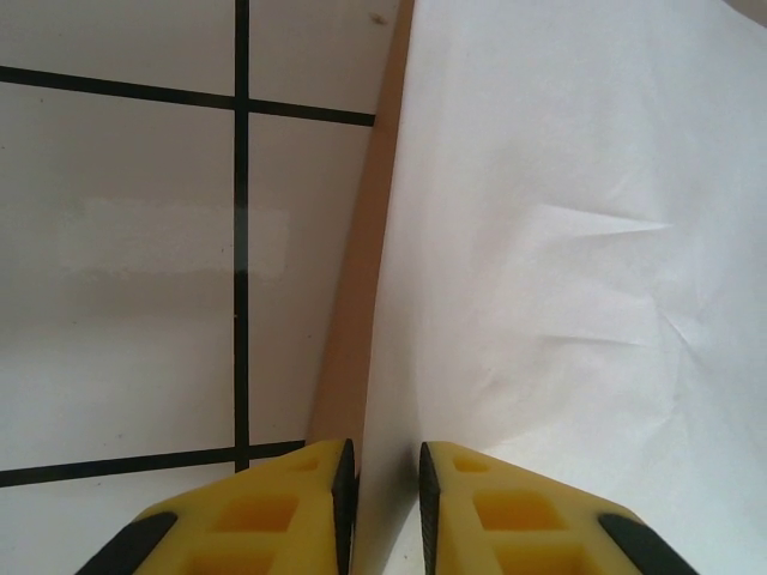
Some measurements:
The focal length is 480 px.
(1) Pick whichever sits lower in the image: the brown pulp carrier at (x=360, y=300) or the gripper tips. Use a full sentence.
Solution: In the image, the gripper tips appear lower than the brown pulp carrier at (x=360, y=300).
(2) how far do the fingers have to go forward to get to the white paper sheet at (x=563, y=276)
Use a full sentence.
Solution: For the fingertips to be even with the white paper sheet at (x=563, y=276), the arm must advance 3.6 inches.
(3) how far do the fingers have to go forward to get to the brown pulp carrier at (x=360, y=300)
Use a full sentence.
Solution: For the fingertips to be even with the brown pulp carrier at (x=360, y=300), the arm must advance 2.4 inches.
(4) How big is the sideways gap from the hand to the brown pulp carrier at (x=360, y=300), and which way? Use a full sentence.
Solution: Lining my fingers up with the brown pulp carrier at (x=360, y=300) takes a sideways move of 0.3 inches to the left.
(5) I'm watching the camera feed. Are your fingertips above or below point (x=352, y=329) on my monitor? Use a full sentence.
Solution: In the photo, the fingertips are below point (x=352, y=329).
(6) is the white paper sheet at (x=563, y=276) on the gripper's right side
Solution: yes
